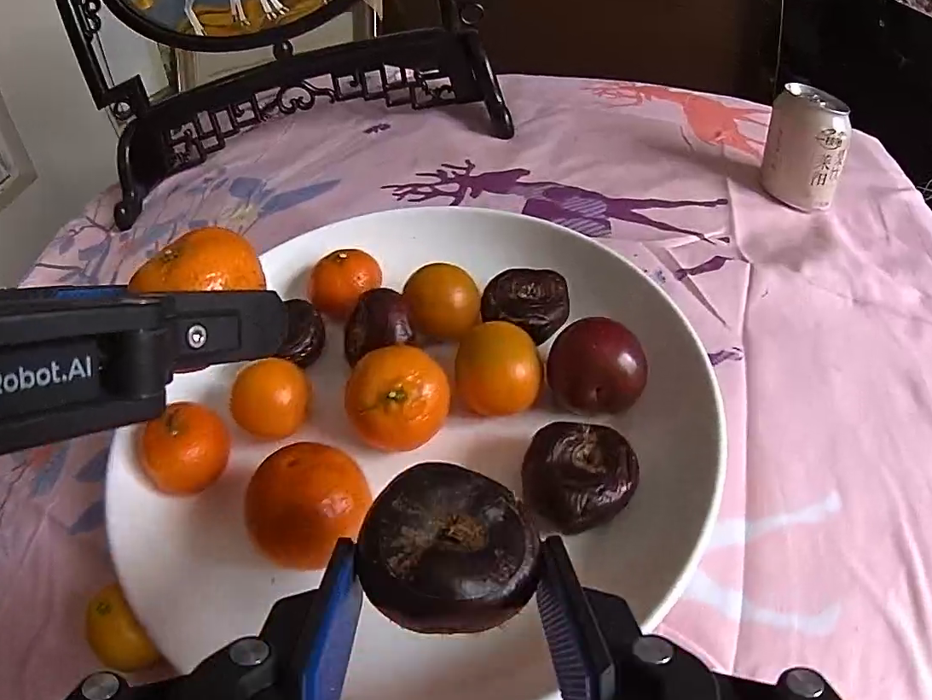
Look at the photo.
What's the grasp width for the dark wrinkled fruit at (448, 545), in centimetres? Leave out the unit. 4.0
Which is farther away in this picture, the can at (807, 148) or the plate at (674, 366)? can
